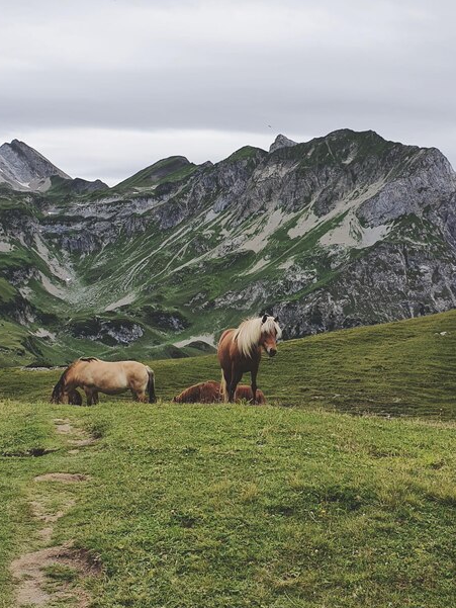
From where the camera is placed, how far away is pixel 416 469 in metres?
17.6

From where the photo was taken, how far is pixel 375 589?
12.2 metres

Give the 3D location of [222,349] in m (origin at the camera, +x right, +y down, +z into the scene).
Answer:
(-0.25, 2.30, 31.23)

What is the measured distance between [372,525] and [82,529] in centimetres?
693

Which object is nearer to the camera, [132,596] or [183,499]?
[132,596]

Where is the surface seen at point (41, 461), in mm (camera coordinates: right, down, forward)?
(-6132, 5209, 20480)

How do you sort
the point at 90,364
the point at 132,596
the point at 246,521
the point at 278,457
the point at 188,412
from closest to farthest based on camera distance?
the point at 132,596 → the point at 246,521 → the point at 278,457 → the point at 188,412 → the point at 90,364

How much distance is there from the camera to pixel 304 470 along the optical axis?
17.5m

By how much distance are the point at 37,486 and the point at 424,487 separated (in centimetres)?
1080

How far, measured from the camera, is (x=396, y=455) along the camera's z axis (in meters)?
19.8

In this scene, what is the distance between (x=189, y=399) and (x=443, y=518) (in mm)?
23929

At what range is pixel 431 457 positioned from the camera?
63.1 feet

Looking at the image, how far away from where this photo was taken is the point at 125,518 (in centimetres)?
1550

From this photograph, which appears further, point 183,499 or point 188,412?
point 188,412

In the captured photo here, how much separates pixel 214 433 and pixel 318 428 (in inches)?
151

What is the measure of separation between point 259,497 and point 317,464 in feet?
9.03

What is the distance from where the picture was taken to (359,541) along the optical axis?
13.8 metres

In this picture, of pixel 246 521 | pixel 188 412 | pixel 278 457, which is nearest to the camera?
pixel 246 521

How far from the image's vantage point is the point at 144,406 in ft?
96.0

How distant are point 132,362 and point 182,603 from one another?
22.0 m

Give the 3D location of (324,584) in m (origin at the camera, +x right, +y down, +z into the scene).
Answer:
(1.93, 5.63, 12.52)

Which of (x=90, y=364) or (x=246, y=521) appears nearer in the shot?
(x=246, y=521)

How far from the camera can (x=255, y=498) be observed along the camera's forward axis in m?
15.8
